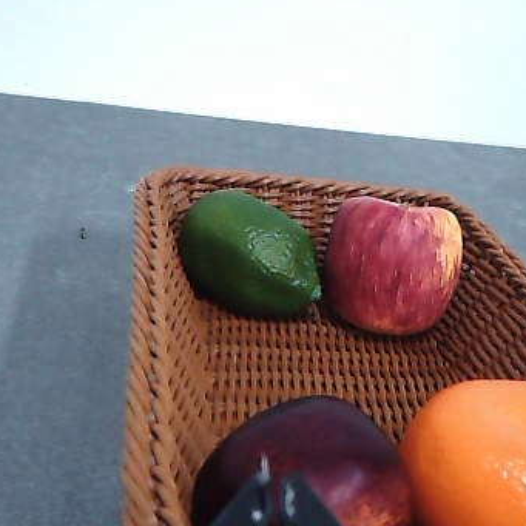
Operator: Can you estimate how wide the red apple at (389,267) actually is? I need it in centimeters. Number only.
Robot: 6.8
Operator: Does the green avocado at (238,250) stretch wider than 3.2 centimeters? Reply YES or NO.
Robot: YES
